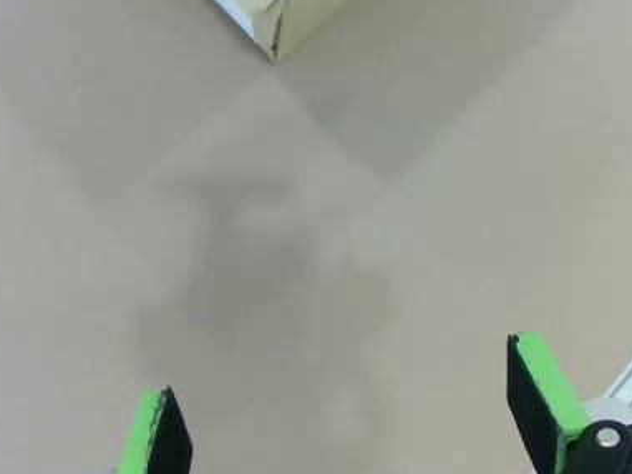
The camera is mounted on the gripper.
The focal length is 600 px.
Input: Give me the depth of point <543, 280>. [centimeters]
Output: 41.7
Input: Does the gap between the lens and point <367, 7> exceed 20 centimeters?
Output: yep
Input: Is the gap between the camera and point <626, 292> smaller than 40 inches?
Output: yep
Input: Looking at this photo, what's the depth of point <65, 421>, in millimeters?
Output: 382
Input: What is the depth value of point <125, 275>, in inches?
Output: 15.1
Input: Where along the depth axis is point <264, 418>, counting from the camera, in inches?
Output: 15.6
